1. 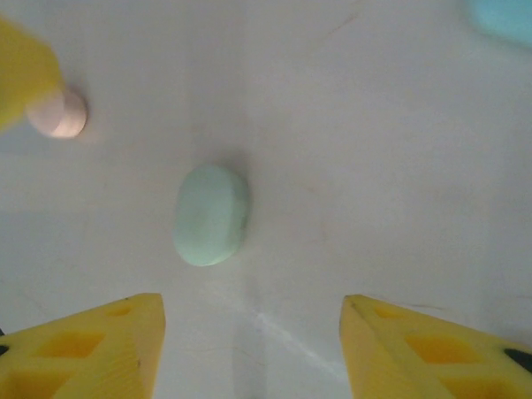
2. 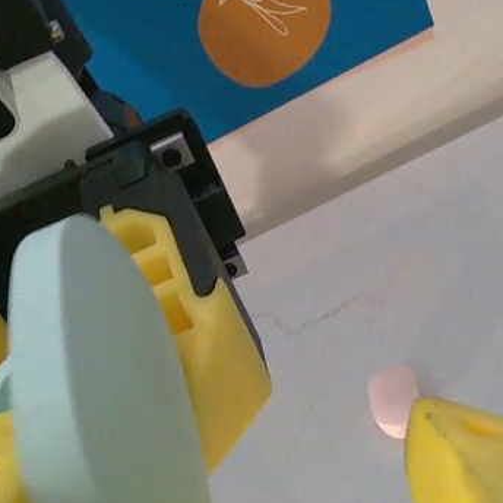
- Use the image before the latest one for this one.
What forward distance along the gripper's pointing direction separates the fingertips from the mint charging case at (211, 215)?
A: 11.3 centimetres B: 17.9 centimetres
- A
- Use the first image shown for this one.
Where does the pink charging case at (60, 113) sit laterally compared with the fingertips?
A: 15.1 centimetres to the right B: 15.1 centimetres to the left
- B
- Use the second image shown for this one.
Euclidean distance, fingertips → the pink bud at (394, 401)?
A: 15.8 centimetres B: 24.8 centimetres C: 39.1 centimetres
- C
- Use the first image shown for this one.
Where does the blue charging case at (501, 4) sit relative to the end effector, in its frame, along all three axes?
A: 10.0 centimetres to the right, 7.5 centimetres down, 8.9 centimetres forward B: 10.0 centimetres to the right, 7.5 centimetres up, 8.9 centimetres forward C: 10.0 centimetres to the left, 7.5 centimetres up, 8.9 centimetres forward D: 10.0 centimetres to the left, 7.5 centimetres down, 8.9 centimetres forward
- B
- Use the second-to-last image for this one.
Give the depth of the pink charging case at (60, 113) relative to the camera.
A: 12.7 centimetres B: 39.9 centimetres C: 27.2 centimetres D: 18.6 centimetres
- C
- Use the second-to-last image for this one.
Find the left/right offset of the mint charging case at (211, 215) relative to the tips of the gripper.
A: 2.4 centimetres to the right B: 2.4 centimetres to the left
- B
